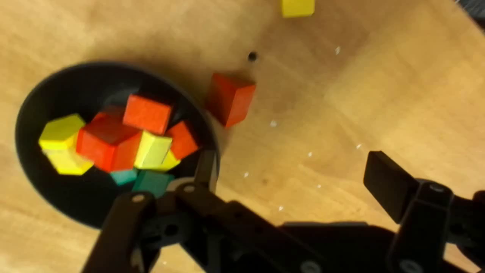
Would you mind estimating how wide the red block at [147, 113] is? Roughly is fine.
about 4 centimetres
